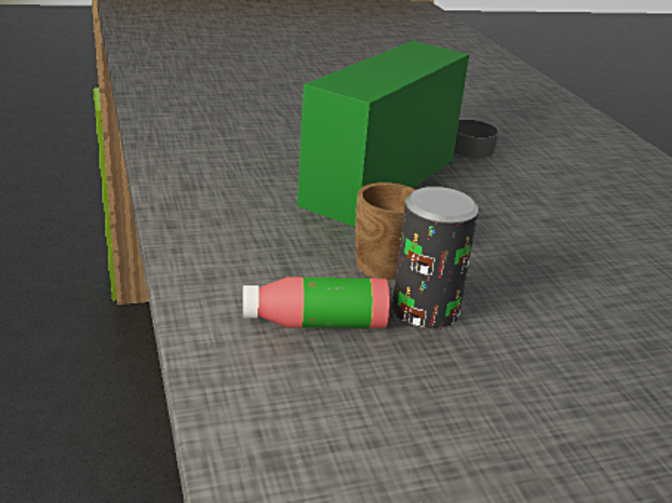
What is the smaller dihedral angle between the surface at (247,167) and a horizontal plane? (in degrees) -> roughly 0 deg
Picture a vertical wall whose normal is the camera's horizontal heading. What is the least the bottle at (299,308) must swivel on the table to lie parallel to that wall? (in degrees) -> roughly 5 deg
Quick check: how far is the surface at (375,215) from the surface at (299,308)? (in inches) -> roughly 5.3in
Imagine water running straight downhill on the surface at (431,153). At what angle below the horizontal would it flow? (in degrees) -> roughly 90 deg
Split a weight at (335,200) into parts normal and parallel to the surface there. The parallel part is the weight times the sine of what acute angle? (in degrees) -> roughly 90 deg
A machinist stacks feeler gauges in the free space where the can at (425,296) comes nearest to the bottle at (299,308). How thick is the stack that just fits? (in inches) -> roughly 0.5in
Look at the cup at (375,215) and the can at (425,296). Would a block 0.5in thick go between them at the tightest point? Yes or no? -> yes
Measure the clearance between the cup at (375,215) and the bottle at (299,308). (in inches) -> roughly 2.1in
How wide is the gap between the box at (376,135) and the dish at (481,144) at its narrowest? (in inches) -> roughly 0.9in
